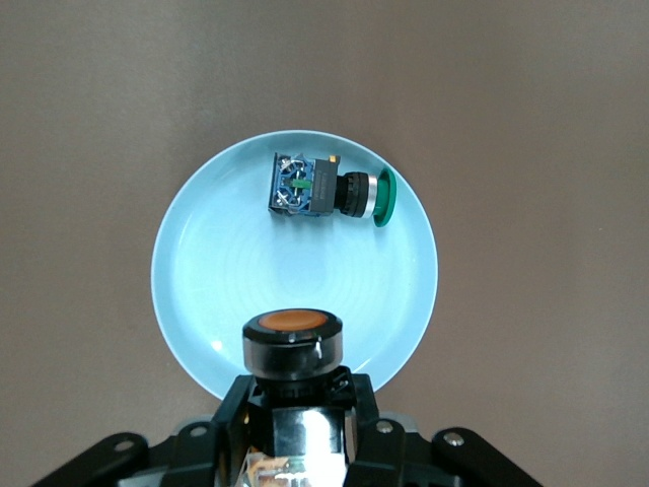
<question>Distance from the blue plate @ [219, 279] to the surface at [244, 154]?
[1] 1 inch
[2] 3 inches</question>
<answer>2</answer>
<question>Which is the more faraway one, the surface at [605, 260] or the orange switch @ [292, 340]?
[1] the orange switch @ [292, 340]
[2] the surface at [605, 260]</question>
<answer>2</answer>
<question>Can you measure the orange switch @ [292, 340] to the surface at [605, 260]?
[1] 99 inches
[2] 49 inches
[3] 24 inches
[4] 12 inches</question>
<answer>4</answer>
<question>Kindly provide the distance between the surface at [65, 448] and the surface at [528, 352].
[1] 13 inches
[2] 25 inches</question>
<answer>1</answer>
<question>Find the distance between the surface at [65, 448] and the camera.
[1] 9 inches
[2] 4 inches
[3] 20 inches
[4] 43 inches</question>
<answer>1</answer>
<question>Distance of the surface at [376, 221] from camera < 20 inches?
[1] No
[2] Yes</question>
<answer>2</answer>
